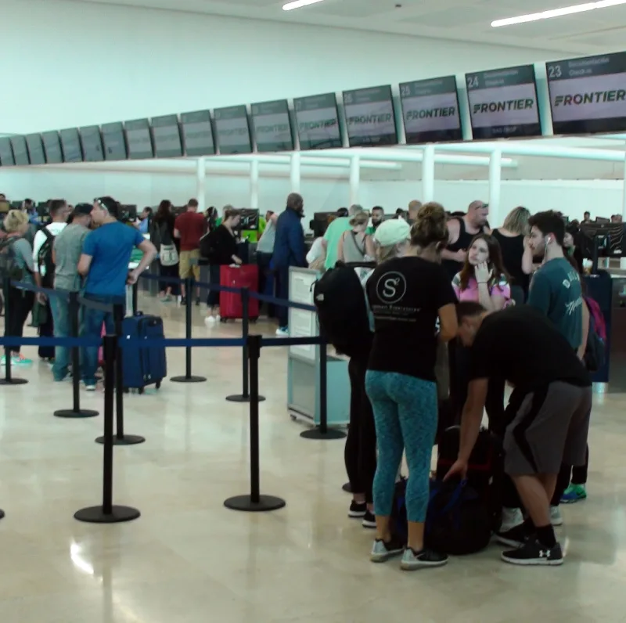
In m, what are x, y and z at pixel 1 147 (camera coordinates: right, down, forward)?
(-7.14, -3.76, 23.22)

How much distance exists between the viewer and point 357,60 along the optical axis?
27.1 m

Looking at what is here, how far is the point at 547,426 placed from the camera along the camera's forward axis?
4273 millimetres

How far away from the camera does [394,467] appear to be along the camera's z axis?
14.3ft

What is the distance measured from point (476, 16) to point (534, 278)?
791 inches

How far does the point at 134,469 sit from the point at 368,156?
703 inches

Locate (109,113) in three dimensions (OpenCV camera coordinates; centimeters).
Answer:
(-497, -483, 2475)

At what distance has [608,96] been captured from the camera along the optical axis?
8961 millimetres

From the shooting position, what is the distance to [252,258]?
14.5m

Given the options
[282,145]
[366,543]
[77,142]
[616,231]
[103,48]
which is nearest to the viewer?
[366,543]

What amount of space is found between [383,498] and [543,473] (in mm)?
717

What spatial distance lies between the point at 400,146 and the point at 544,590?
839 centimetres

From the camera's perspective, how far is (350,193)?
1781 cm

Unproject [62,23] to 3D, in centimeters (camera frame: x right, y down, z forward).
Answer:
(-589, -677, 2383)

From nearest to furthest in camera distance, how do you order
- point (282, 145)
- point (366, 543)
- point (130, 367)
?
1. point (366, 543)
2. point (130, 367)
3. point (282, 145)

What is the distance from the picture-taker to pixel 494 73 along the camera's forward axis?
996 cm

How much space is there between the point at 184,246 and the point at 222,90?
11.9m

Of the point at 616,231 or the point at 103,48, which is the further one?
the point at 103,48

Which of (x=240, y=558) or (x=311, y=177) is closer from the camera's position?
(x=240, y=558)

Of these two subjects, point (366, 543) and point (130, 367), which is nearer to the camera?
point (366, 543)

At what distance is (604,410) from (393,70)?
2080 centimetres

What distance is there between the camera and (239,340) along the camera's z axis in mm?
5531

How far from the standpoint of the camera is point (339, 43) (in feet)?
87.9
